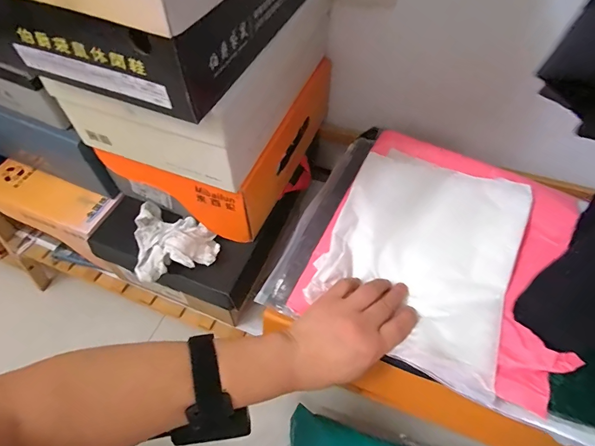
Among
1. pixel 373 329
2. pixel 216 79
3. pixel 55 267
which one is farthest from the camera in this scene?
pixel 55 267

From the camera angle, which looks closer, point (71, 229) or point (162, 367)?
point (162, 367)

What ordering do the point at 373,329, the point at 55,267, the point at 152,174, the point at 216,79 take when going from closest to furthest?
1. the point at 216,79
2. the point at 373,329
3. the point at 152,174
4. the point at 55,267

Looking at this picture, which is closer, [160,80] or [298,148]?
[160,80]

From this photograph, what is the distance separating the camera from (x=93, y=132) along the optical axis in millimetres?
413

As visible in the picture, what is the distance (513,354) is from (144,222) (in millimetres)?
451

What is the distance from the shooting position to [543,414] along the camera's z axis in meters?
0.311

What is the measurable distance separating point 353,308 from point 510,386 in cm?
15.5

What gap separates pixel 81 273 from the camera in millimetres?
597

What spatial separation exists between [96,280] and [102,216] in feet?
0.440

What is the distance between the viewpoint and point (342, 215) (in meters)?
0.427

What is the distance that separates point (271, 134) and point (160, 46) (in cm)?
19.9

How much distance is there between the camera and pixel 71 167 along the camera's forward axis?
60.2 centimetres

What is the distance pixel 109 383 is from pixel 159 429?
5.4cm

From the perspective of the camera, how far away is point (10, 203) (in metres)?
0.528

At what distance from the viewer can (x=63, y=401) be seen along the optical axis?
0.247 meters

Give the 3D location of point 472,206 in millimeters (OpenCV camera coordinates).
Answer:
(213, -20, 441)

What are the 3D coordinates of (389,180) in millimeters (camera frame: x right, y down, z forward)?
(114, -52, 454)

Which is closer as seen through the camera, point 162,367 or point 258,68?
point 162,367

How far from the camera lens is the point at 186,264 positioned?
0.444 metres

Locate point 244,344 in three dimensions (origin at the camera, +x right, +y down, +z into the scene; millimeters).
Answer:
(-47, 108, 324)

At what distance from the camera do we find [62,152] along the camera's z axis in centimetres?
57.9

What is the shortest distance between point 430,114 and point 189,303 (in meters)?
0.479
